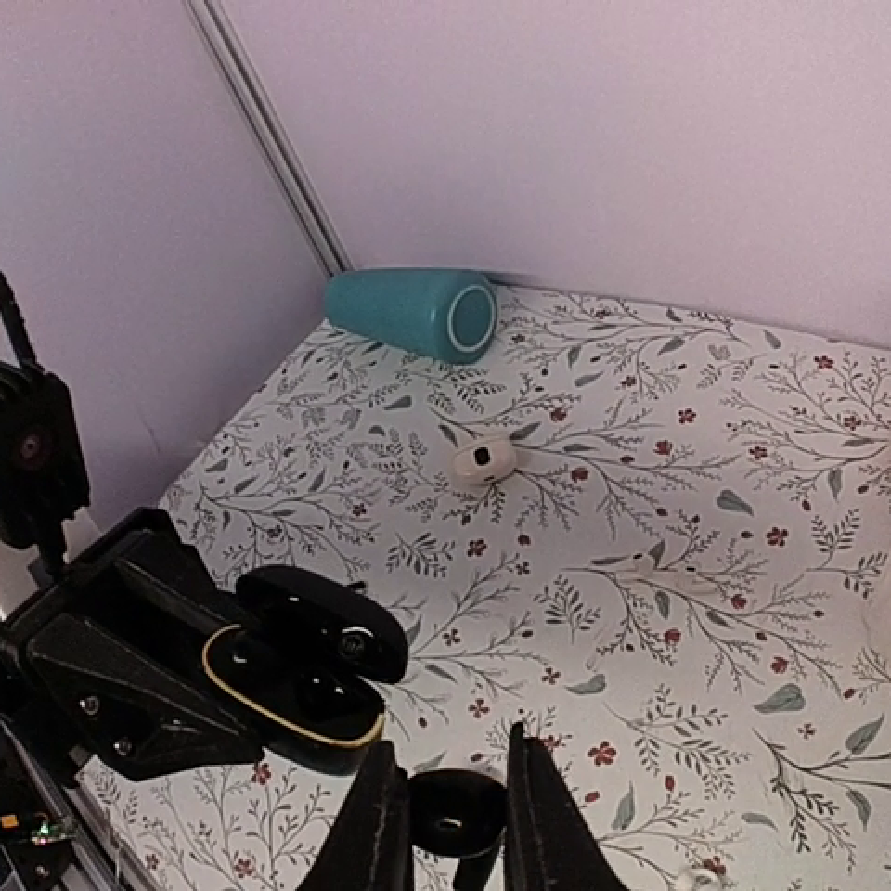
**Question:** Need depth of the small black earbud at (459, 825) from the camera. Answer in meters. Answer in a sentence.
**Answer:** The small black earbud at (459, 825) has a depth from the camera of 0.069 meters.

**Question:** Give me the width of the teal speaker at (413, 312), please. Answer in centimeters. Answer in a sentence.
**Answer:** The width across the teal speaker at (413, 312) works out to 8.8 centimeters.

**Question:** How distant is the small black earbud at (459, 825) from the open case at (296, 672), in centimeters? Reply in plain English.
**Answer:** Straight-line distance, the open case at (296, 672) to the small black earbud at (459, 825): 9.4 centimeters.

